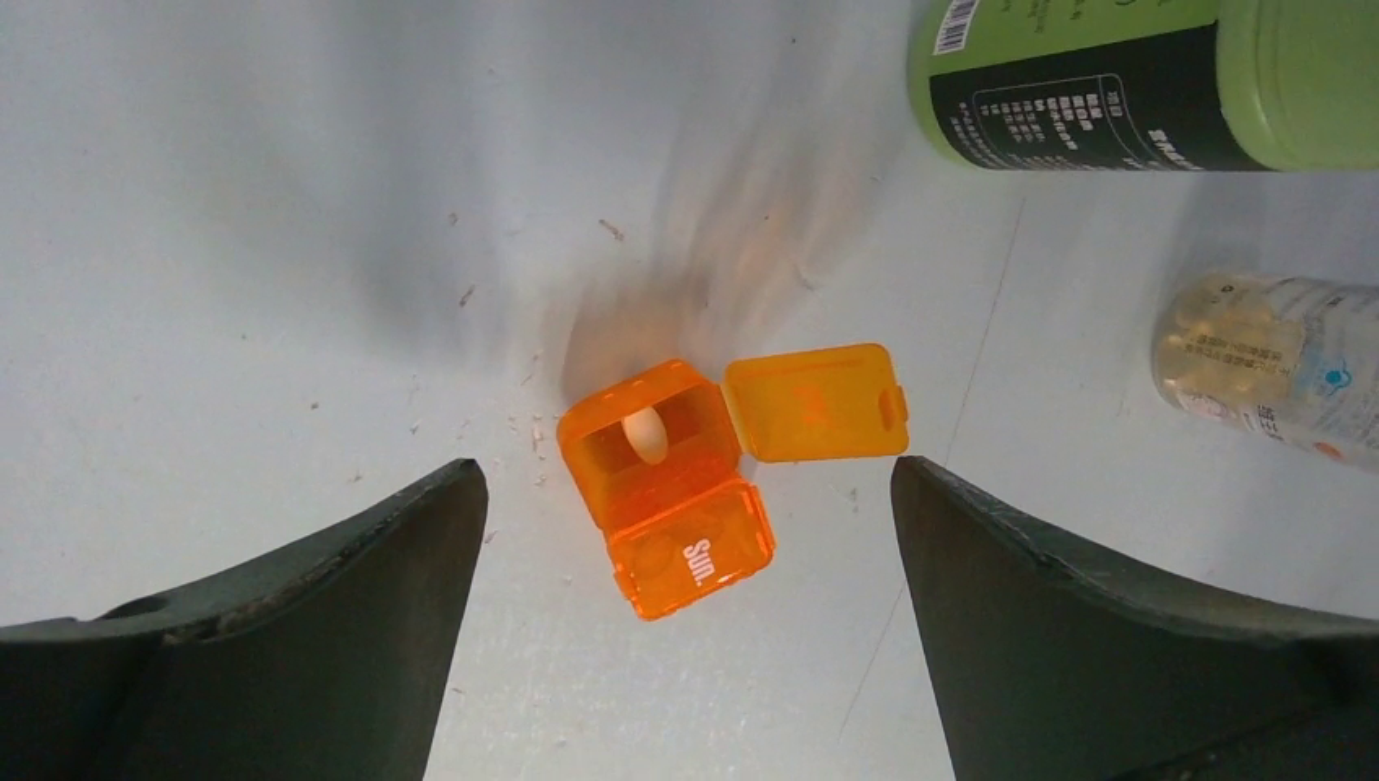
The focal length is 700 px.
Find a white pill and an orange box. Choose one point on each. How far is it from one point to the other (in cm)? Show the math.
White pill: pixel (646, 433), depth ≈ 17.0 cm
Orange box: pixel (703, 542), depth ≈ 17.2 cm
Gap in the image plane ≈ 3.0 cm
Depth gap = 17.2 - 17.0 = 0.2 cm
Straight-line distance = √(gap in the image plane² + depth gap²) = √(3.0² + 0.2²) = 3.0 cm
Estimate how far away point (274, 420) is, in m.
0.16
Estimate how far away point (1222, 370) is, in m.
0.21
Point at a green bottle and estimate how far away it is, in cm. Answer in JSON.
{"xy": [1106, 83], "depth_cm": 12.8}
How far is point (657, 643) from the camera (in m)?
0.21
